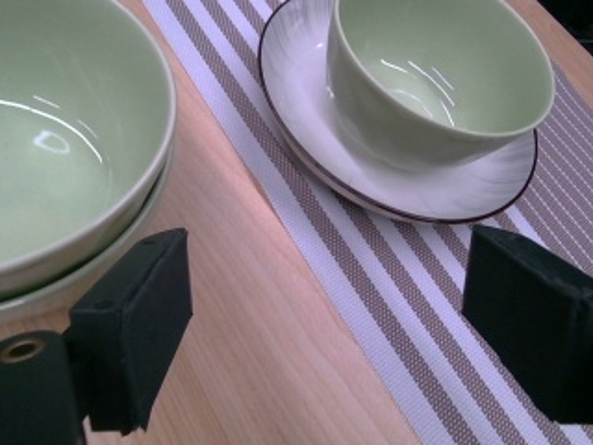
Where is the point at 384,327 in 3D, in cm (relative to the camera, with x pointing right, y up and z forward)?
(4.5, -5.3, 20.6)

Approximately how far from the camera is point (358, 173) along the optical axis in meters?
0.235

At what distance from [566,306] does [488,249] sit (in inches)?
0.94

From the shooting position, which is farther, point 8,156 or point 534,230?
point 534,230

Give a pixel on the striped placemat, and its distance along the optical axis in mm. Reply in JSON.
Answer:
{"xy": [423, 306], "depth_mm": 217}

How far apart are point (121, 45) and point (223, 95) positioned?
0.098 m

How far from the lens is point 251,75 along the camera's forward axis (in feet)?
0.836

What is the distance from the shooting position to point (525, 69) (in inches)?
9.02

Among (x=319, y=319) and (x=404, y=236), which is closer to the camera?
(x=319, y=319)

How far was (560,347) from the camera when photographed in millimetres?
69

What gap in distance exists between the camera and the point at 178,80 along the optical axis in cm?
23.8

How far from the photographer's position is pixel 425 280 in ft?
0.735

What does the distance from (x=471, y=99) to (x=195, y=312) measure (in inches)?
8.32

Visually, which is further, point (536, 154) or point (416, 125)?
point (536, 154)

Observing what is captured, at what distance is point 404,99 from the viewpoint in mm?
276

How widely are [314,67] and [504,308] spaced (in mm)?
217

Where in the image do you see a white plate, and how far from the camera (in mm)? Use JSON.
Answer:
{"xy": [451, 190], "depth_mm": 246}

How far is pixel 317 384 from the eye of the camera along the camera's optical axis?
185 millimetres

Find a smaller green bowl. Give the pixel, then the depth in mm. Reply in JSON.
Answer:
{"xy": [436, 75], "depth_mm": 267}

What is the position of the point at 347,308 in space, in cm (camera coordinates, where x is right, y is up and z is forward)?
(2.6, -4.4, 20.5)
